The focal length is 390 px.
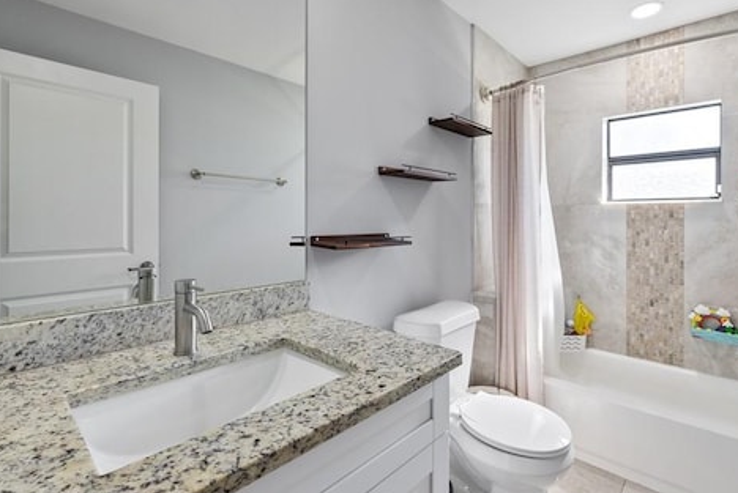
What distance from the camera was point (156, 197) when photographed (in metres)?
1.12

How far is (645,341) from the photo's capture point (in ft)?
7.64

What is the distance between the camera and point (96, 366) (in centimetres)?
95

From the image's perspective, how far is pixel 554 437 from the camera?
1401 mm

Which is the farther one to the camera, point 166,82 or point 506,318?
point 506,318

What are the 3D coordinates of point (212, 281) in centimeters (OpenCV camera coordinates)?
(-46, 10, 123)

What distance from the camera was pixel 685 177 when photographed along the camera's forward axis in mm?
2217

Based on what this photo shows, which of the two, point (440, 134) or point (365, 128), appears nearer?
point (365, 128)

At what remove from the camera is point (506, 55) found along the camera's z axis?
2519 millimetres

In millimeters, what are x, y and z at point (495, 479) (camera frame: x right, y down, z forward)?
(457, 818, 1395)

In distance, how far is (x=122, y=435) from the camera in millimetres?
859

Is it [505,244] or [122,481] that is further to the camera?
[505,244]

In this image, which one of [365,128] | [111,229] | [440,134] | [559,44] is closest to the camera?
[111,229]

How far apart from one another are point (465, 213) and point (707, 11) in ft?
5.72

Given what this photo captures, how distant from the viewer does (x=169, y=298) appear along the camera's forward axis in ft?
3.75

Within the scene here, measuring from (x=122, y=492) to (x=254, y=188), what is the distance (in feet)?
3.02

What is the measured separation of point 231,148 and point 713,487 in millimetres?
2331

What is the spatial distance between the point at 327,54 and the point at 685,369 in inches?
102

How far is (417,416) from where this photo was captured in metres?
0.92

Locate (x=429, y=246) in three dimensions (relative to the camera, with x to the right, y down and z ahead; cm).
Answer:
(32, -1, 199)

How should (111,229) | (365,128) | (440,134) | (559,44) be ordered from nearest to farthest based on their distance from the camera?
(111,229) < (365,128) < (440,134) < (559,44)

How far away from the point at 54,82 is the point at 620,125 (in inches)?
112

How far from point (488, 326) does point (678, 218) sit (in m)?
1.32
